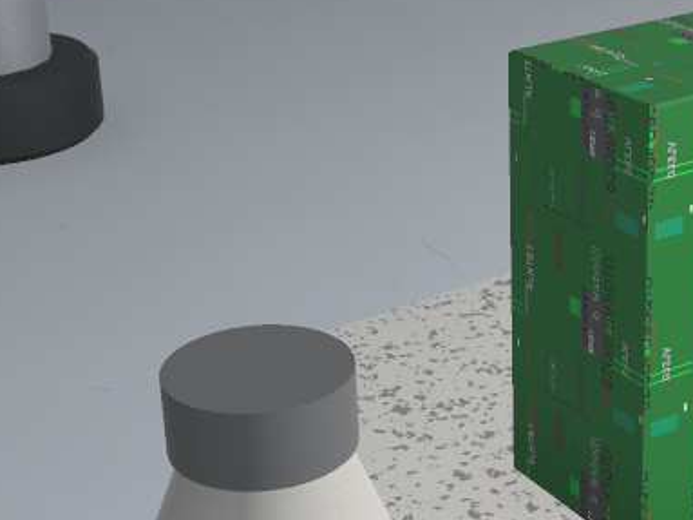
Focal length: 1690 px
If you stretched a string from the point at <8, 227> straight to the point at <507, 448>, how long would it be (millimeters)? Answer in JSON.
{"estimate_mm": 263}
Need depth of the point at <216, 408> from the camera. Give it in millimeters. Answer in JSON.
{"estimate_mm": 249}
How far is the point at <8, 227> from where the picture was taken (millimeters)? Answer in JSON.
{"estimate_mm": 673}
Looking at this photo, what's the depth of the point at <507, 448> (millimeters)? Answer in JSON.
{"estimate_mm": 493}
Work out how far the point at <69, 17> is from the point at <601, 144>. Give it in millimeters. Answer in JSON.
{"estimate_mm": 608}
Looking at this photo, would you say the point at <69, 17> is nearer to the camera than the point at <601, 144>? Answer in JSON.
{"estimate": false}
